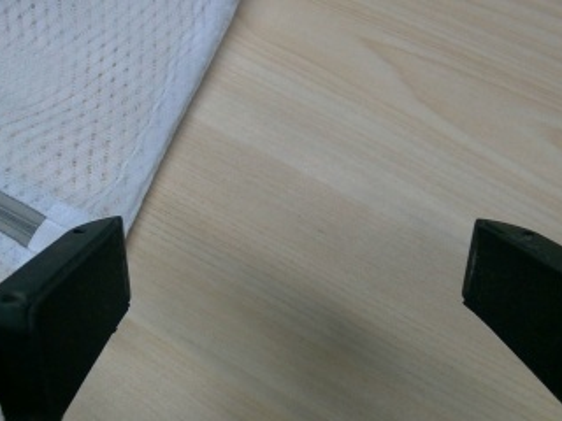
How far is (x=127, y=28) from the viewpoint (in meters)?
0.17

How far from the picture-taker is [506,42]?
177 millimetres

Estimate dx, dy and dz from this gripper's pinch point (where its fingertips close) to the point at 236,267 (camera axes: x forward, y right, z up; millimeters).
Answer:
(36, -21, -16)

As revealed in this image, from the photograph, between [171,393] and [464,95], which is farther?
[464,95]

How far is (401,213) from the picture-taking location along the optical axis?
0.16 m

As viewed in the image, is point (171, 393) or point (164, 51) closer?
point (171, 393)

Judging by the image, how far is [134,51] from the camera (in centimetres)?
16.9

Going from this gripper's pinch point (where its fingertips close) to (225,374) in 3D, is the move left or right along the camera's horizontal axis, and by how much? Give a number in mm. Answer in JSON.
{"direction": "left", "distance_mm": 24}

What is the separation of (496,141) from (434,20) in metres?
0.06

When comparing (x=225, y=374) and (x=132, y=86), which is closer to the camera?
(x=225, y=374)

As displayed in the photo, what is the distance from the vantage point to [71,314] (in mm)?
65

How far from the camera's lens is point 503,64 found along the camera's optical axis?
17.4 cm

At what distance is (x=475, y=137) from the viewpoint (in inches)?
6.49

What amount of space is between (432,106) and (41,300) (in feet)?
0.53

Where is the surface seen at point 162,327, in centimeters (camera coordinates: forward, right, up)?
(14.2, -4.5, -4.4)

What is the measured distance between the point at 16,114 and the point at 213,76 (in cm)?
8.8

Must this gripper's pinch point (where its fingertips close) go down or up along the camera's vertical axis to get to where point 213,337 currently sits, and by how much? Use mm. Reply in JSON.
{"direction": "down", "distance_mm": 41}

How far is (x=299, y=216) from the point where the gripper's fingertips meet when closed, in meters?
0.04

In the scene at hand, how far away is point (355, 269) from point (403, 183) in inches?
1.62

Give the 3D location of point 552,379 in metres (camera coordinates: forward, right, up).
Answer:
(0.073, 0.050, -0.032)

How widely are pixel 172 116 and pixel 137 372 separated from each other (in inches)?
4.09

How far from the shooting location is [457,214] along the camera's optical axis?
156mm

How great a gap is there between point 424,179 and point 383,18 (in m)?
0.08

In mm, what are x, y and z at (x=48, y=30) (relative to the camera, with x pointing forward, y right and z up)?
(171, -108, 83)

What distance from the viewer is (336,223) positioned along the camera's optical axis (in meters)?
0.15
